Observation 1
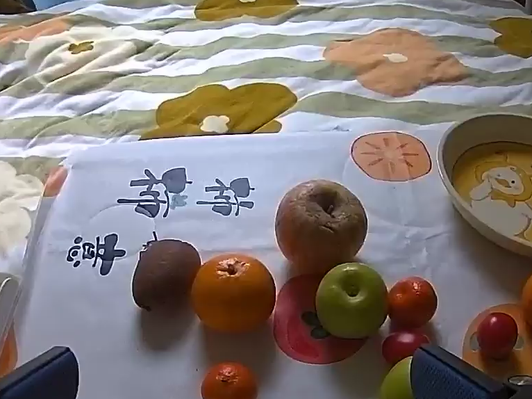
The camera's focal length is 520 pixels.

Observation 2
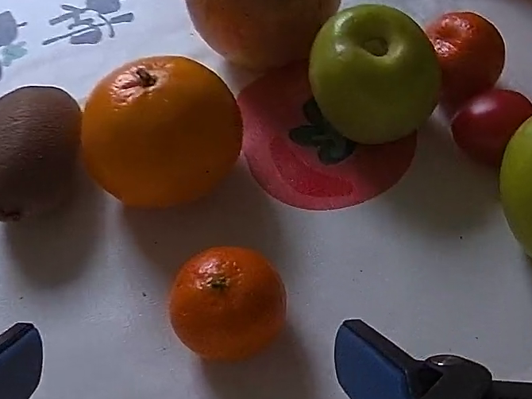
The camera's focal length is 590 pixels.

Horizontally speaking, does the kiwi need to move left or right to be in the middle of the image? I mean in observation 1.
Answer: right
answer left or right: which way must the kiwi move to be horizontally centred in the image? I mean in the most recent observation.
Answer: right
